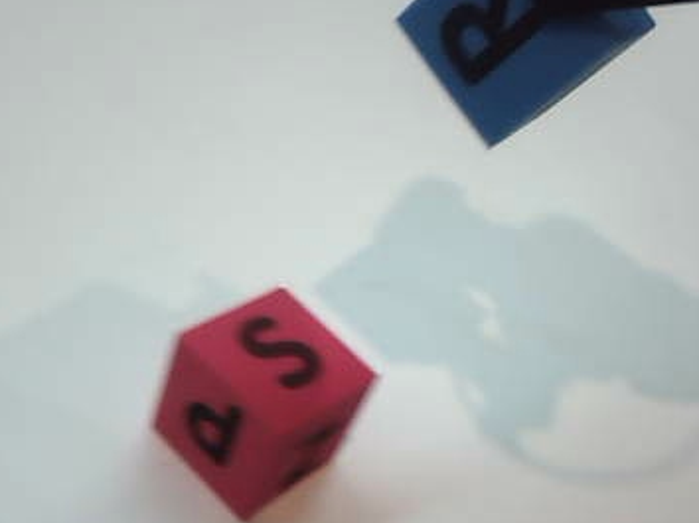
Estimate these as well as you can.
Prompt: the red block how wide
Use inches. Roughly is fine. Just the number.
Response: 3

